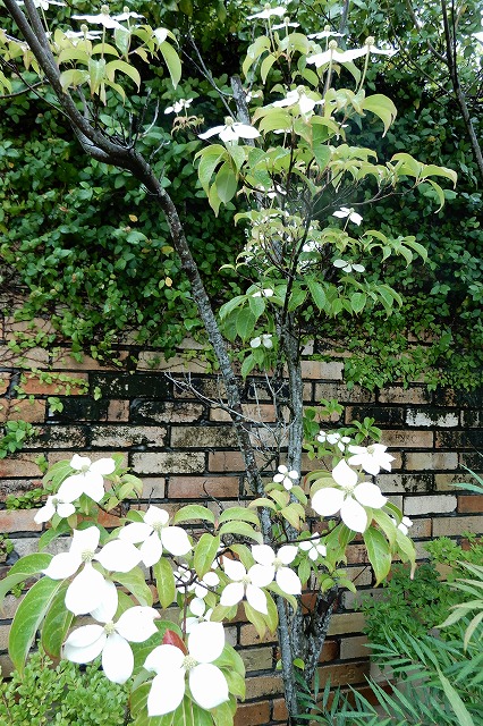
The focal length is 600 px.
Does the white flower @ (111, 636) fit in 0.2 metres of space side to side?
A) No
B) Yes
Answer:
B
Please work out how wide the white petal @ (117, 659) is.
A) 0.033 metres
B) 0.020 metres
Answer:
A
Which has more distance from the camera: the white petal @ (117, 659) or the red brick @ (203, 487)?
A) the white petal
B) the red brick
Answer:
B
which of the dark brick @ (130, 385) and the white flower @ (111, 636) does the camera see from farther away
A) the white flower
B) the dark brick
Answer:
B
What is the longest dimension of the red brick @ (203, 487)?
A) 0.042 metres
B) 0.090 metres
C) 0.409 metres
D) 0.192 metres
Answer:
D
